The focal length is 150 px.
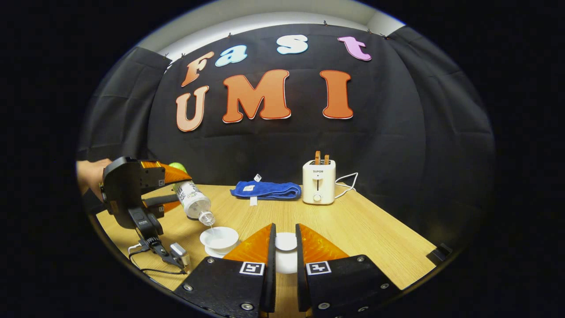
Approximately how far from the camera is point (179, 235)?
0.259m

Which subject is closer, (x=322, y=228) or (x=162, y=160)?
(x=322, y=228)

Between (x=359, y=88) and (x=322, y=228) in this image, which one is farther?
(x=359, y=88)

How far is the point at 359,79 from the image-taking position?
51.8 cm

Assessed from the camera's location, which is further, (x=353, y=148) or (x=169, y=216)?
(x=353, y=148)

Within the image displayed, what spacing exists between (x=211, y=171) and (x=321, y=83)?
0.801 meters

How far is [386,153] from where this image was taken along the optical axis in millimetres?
565

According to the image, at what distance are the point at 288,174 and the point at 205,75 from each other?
0.881 meters

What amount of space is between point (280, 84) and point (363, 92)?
1.376ft

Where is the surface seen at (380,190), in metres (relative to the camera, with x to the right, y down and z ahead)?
(0.515, 0.166, 0.609)

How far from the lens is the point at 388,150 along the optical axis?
0.558 m

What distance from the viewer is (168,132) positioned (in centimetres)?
71.9

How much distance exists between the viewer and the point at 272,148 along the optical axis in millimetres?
680

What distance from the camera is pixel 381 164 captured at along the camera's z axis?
23.12 inches

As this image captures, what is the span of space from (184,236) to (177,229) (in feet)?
0.179

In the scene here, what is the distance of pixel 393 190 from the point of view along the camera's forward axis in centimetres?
56.7

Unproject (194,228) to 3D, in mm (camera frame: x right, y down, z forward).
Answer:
(-263, 220, 315)

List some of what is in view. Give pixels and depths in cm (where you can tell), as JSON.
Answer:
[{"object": "white toaster", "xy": [318, 181], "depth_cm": 46.5}, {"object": "white teacup lid", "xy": [286, 244]}, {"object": "bottle", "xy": [193, 200]}, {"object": "folded blue towel", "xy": [266, 190], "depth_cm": 60.2}, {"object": "small box", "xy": [178, 254]}]
